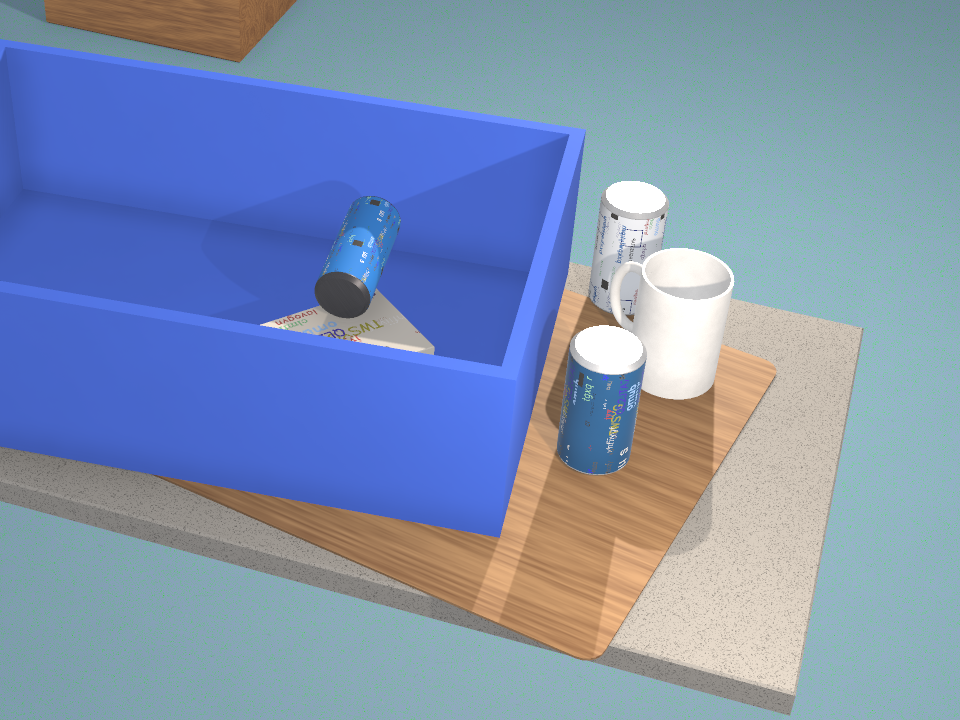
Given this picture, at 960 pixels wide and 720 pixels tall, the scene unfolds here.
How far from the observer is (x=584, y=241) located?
285.7 centimetres

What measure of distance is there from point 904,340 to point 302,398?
163.0 centimetres

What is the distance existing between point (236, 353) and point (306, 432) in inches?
3.57

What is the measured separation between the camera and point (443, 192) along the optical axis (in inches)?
63.68

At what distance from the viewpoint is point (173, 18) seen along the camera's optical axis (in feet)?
10.717

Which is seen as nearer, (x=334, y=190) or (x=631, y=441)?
(x=631, y=441)

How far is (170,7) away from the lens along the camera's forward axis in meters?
3.253

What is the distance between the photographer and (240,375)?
1.298m

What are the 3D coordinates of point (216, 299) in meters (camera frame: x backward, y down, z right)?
(-1.583, -0.059, -0.259)

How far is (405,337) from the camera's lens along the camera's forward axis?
1.485m

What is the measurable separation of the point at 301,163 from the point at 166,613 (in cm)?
74.8

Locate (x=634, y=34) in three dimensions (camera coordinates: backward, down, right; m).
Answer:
(-3.508, -0.708, 0.336)

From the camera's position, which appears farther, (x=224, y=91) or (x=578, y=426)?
(x=224, y=91)

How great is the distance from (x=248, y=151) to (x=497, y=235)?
0.873ft

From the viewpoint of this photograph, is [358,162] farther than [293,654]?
No

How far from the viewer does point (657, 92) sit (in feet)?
10.853

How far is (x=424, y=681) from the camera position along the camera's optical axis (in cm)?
204.4
